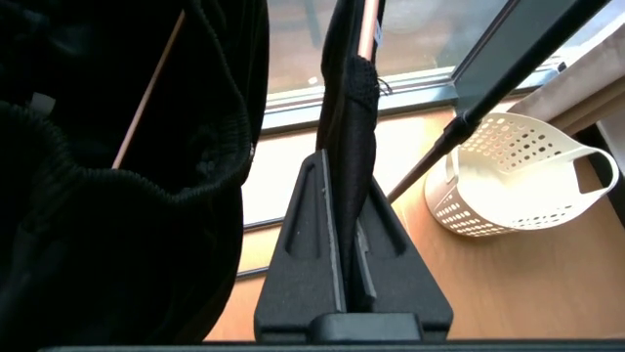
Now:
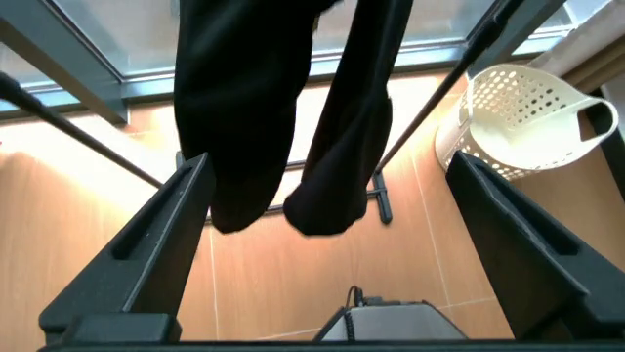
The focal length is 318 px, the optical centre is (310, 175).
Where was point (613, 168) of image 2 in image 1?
[618, 208]
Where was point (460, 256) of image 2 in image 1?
[458, 315]
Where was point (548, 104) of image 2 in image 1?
[541, 149]
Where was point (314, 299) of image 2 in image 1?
out of view
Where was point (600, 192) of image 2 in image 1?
[606, 235]
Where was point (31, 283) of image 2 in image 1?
out of view
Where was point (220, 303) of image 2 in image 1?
out of view
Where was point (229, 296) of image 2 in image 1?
out of view
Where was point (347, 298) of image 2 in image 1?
out of view
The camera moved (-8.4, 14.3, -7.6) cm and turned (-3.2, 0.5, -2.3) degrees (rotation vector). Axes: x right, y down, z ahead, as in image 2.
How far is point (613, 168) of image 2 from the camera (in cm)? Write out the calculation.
In image 1: (618, 208)
Lens distortion: small
Without the rotation = (618, 208) rotated by (3.2, -0.5, 2.3) degrees = (610, 202)
Parallax in y = 202 - 168 = 34 px
Pixels from centre = 202 - 175 = 27 px
Depth = (focal length × move down - pixels from centre × move ahead) / parallax = (318 × 14.3 - 27 × (-7.6)) / 34 = (4547.4 - (-205.2)) / 34 = 4752.6 / 34 = 139.8 cm
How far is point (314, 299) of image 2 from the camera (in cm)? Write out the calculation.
In image 1: out of view, so can't triangulate
Depth ≈ 115.9 cm
